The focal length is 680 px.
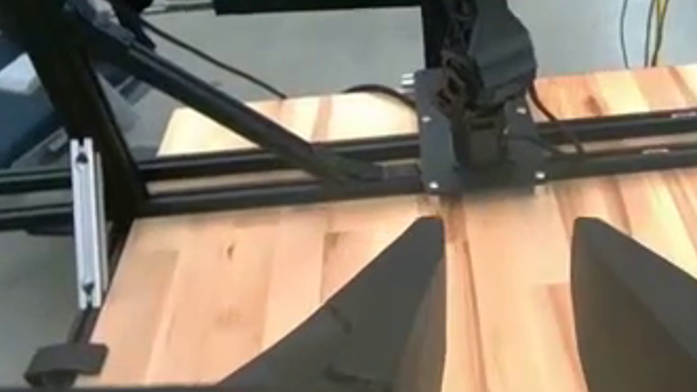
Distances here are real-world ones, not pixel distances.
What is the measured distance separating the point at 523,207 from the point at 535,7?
2134 millimetres

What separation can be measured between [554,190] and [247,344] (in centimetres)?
32.8

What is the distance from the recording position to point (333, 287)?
2.088ft

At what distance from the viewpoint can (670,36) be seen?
2351 mm

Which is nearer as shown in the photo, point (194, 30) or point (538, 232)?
point (538, 232)

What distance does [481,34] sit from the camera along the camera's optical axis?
576 mm

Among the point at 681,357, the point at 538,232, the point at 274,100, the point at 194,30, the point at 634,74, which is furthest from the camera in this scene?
the point at 194,30

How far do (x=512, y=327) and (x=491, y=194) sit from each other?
16.0 cm

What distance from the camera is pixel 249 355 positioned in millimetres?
600

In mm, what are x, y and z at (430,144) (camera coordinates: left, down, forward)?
(-88, -55, 716)

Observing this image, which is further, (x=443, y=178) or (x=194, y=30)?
(x=194, y=30)

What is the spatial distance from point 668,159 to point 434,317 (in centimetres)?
67.4

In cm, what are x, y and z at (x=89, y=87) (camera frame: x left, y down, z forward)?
(22.6, -9.8, 63.5)

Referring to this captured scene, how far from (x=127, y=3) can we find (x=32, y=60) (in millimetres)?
1182

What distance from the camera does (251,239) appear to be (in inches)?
27.42

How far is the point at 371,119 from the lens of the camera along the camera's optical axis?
80.0 cm

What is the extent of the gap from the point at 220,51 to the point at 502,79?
2.100 meters

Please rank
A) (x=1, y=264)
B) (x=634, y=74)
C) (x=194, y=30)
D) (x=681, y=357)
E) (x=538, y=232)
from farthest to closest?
(x=194, y=30)
(x=1, y=264)
(x=634, y=74)
(x=538, y=232)
(x=681, y=357)

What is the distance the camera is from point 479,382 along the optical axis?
1.788 ft

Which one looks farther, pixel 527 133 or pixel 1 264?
pixel 1 264

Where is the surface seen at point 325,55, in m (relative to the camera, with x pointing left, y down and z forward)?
(0.077, -0.503, 2.447)

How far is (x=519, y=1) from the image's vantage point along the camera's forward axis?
8.671ft

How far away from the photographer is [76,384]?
0.606 meters
